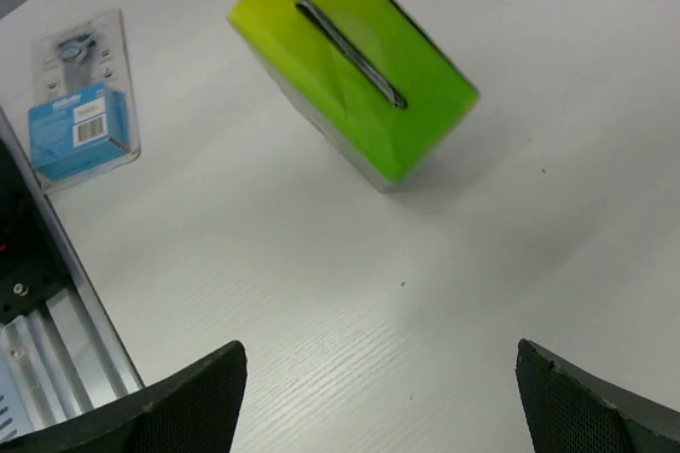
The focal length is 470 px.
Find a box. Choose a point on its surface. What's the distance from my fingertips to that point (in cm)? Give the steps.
Where the fingertips would meet: pixel (378, 353), depth ≈ 14.9 cm
Box: pixel (79, 128), depth ≈ 42.7 cm
Ahead = object depth - fingertip depth = 42.7 - 14.9 = 27.8 cm
Right of the fingertips ≈ -27.7 cm
Down from the fingertips ≈ -16.6 cm
Distance = √(ahead² + right² + down²) = √(27.8² + (-27.7)² + (-16.6)²) = 42.6 cm
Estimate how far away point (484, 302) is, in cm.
33.6
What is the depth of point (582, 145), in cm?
35.7
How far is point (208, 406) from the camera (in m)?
0.117
